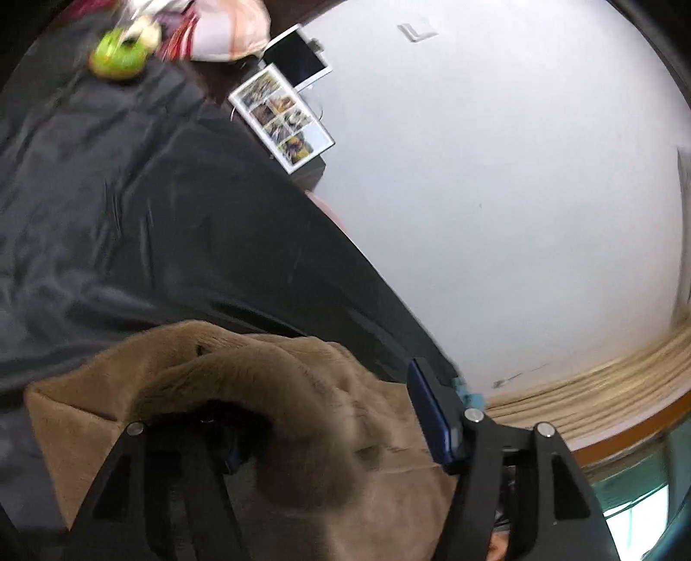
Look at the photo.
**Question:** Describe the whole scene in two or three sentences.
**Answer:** A dark gripper reaches over a crumpled brown item lying on a wide black surface. A pale wall rises to the right, and a white-framed collage of pictures stands near the top. A small green object sits in the top left corner, and bright light shows at the bottom right.

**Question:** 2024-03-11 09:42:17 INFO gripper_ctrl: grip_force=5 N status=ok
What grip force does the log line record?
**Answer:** The log line records a grip force of 5 N.

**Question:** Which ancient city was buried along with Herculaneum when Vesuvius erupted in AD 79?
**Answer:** Pompeii

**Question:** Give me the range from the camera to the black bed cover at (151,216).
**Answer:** 140 millimeters.

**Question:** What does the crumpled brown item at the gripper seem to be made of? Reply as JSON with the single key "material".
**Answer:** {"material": "fabric"}

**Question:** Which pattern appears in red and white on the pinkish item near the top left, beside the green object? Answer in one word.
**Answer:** Stripes

